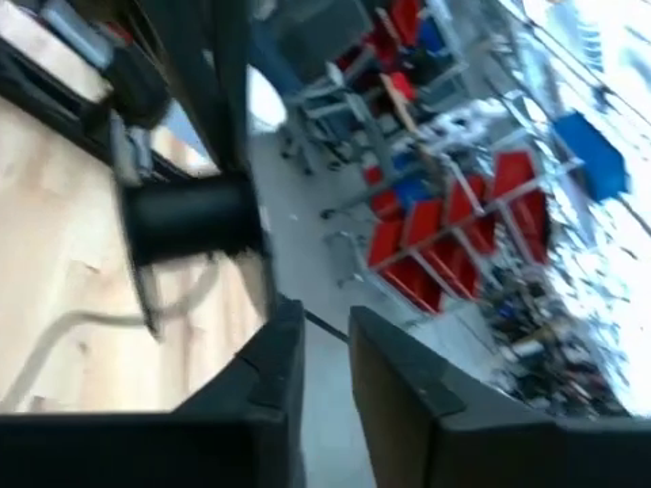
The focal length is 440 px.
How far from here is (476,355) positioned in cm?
517.8

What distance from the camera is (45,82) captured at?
1.696 ft

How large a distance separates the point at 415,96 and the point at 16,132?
4168 millimetres

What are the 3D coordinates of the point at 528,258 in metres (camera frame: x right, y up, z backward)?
(1.530, -0.109, -3.477)

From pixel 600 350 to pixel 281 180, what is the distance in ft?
10.667

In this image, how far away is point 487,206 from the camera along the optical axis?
299.7 centimetres

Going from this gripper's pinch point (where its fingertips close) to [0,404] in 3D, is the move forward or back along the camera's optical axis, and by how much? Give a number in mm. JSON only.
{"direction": "forward", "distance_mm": 218}

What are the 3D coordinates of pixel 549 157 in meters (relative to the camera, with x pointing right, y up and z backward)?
(1.500, 0.580, -3.088)

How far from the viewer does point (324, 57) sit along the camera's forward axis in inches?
110.74

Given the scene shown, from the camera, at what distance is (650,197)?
3.797 metres

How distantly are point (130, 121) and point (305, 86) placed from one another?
101.32 inches

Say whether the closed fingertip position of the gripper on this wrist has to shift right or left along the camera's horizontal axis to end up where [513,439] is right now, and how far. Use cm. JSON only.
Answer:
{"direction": "right", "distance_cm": 1.8}

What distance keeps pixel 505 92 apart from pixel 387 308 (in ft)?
8.870

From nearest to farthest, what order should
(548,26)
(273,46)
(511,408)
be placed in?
(511,408), (273,46), (548,26)

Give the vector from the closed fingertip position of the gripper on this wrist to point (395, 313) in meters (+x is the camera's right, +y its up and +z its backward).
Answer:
(0.620, -0.615, -3.944)

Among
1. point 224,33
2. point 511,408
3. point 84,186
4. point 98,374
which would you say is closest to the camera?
point 511,408

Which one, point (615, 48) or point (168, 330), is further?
point (615, 48)

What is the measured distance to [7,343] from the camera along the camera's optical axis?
354mm

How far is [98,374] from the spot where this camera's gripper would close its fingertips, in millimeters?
397

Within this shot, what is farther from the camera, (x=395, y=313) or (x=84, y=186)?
(x=395, y=313)

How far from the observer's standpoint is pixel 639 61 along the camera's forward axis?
3957mm

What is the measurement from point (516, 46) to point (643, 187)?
1.933m

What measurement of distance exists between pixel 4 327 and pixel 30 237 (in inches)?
4.05

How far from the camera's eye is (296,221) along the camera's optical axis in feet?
10.341

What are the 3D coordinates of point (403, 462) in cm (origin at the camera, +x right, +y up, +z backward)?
(1.3, -3.6, -7.3)

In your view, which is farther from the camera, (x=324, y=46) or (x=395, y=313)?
(x=395, y=313)

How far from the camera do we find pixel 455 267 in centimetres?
354.3
